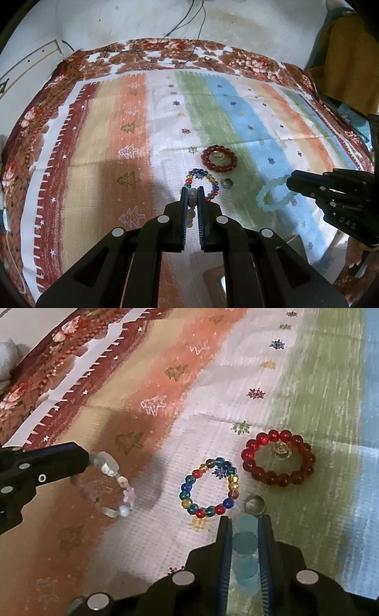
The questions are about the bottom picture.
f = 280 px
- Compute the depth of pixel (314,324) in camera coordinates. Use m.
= 0.39
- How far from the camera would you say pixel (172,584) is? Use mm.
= 76
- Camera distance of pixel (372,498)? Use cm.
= 21
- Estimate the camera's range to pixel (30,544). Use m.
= 0.30
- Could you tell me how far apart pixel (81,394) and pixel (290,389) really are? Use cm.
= 34
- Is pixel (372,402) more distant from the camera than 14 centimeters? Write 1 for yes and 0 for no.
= 1
